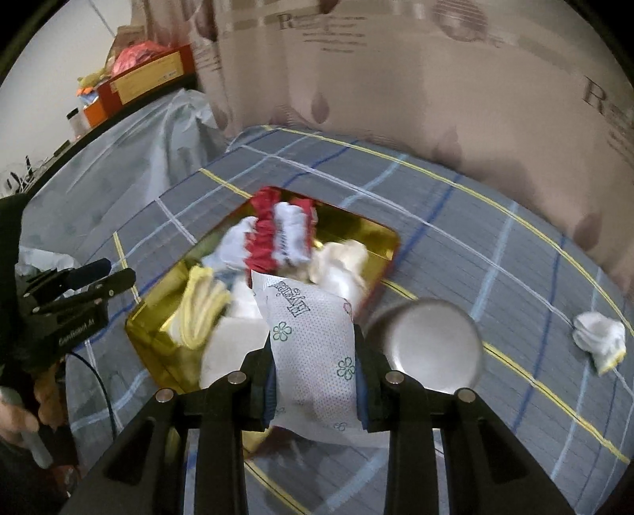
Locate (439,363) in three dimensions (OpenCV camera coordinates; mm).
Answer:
(91, 70, 154)

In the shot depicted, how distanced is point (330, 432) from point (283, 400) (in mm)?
25

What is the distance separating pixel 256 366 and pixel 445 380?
0.139 m

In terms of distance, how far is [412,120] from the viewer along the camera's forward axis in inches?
12.82

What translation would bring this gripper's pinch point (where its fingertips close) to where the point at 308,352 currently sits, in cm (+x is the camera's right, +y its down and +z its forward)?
(-0.4, -0.4, -3.8)

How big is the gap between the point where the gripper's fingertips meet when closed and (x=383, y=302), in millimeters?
126

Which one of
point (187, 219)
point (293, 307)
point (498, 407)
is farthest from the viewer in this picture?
point (187, 219)

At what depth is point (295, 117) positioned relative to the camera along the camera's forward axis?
511 millimetres

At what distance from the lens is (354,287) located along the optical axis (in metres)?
0.180

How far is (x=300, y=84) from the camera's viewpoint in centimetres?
42.7

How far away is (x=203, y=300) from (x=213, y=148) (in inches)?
33.23

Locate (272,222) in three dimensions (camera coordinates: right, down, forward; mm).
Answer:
(-41, -44, 228)

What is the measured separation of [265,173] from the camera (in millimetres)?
394

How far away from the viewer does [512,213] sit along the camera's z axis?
0.276 m

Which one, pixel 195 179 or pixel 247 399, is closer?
pixel 247 399

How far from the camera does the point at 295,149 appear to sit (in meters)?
0.437

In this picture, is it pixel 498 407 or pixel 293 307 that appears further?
pixel 498 407

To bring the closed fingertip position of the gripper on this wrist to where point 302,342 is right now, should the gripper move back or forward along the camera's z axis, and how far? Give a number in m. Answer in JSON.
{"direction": "back", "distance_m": 0.036}

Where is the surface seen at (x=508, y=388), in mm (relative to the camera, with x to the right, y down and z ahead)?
(188, 116, 161)

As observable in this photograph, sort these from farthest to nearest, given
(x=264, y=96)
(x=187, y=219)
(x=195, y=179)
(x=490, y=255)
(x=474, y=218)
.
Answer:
(x=264, y=96)
(x=195, y=179)
(x=187, y=219)
(x=474, y=218)
(x=490, y=255)

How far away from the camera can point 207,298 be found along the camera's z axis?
187 mm

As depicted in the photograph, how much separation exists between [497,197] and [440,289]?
213 millimetres

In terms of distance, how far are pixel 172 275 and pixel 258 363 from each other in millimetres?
188

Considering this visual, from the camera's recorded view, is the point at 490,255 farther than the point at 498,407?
Yes

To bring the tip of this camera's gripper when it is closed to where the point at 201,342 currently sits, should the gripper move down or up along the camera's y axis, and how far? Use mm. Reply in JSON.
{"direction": "down", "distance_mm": 24}

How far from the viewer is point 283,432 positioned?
0.167 meters

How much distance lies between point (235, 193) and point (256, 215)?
0.539 feet
